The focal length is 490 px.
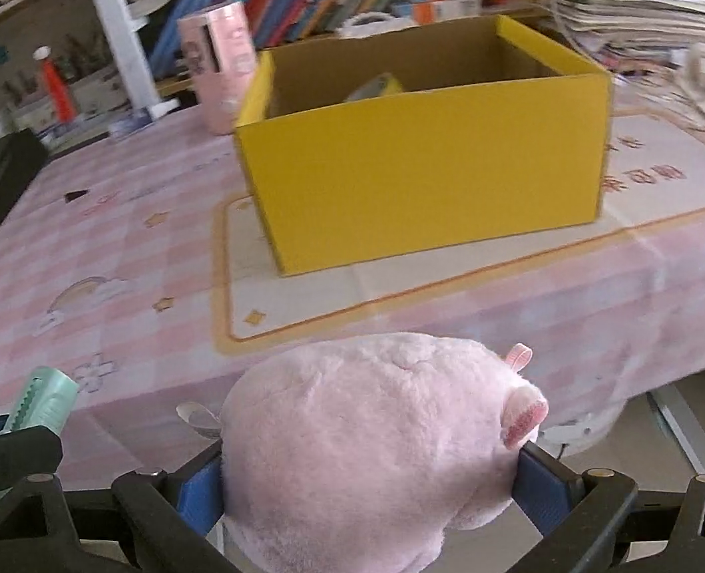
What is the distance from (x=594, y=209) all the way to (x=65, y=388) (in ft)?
1.12

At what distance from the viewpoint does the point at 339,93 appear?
0.46m

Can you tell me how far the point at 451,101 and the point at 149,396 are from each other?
0.835ft

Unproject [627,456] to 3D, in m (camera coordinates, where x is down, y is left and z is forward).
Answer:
(0.355, -0.590, 0.904)

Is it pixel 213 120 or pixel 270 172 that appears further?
pixel 213 120

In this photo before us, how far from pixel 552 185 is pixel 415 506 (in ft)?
0.89

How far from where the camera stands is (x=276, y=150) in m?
0.28

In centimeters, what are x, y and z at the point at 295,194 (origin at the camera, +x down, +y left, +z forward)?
(-5.7, 3.5, 30.4)

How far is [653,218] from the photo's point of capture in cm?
33.1

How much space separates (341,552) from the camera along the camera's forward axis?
0.10 m

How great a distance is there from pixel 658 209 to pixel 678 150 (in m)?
0.13

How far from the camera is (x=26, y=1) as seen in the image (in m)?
0.66

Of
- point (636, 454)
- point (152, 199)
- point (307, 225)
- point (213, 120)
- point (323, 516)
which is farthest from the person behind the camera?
point (636, 454)

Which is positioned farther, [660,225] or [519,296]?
[660,225]

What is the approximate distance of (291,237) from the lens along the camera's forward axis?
325mm

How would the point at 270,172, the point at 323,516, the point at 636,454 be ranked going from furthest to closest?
the point at 636,454 > the point at 270,172 > the point at 323,516

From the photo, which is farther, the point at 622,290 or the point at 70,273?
the point at 70,273

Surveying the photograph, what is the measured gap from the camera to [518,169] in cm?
30.3

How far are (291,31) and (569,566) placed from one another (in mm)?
864

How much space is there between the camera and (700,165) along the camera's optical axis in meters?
0.38

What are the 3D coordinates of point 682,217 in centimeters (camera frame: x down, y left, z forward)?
(-6.0, -25.8, 32.7)

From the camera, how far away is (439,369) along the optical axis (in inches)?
4.43

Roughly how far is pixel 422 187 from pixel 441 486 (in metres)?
0.23
